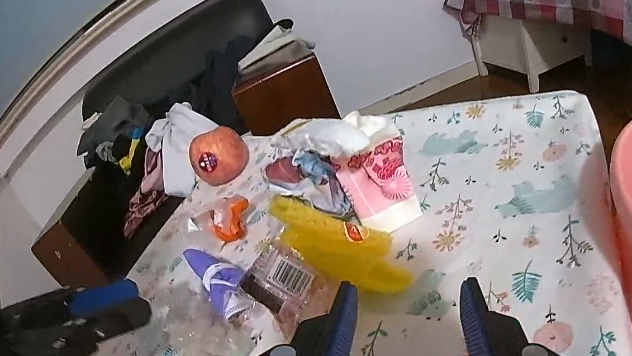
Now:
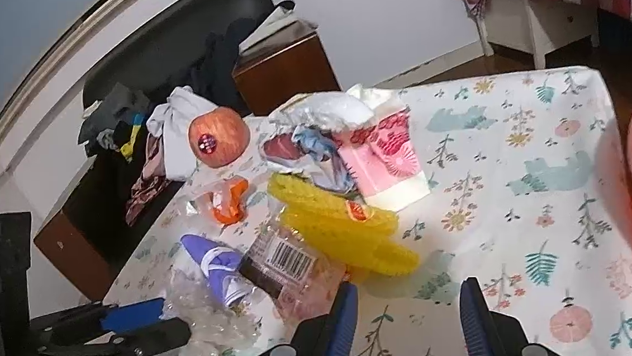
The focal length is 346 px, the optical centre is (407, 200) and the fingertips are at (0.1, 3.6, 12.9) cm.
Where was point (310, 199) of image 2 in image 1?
[309, 221]
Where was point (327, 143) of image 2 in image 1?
[325, 166]
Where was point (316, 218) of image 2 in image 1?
[315, 238]
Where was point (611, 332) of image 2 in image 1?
[590, 344]
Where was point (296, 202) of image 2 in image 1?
[296, 223]
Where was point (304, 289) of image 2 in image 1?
[303, 304]
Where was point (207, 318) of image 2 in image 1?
[205, 330]
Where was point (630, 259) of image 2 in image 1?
[610, 277]
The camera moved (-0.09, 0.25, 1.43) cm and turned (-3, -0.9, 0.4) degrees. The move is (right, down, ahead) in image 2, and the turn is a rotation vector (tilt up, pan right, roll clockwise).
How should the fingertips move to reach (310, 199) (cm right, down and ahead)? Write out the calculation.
In image 1: (309, 221)
Lens distortion: small
With the camera's turn undone = (309, 221) rotated by (3, 0.9, -0.4) degrees = (315, 203)
Parallax in x = 315 - 310 = 5 px, too small to triangulate
Depth: about 19.8 cm
Right of the camera: about -5.7 cm
Down from the camera: about -0.1 cm
From the fingertips = (right, down, depth) - fingertips = (-5.7, -0.1, 19.8) - (0.1, 3.6, 12.9) = (-5.8, -3.7, 6.9) cm
Between the fingers? no
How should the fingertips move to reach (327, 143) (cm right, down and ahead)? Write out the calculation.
In image 1: (325, 166)
Lens distortion: small
With the camera's turn undone = (325, 166) rotated by (3, 0.9, -0.4) degrees = (330, 148)
Parallax in y = 148 - 143 = 5 px, too small to triangulate
Depth: about 22.0 cm
Right of the camera: about -5.3 cm
Down from the camera: about -3.8 cm
From the fingertips = (right, down, depth) - fingertips = (-5.3, -3.8, 22.0) - (0.1, 3.6, 12.9) = (-5.4, -7.4, 9.1) cm
Between the fingers? no
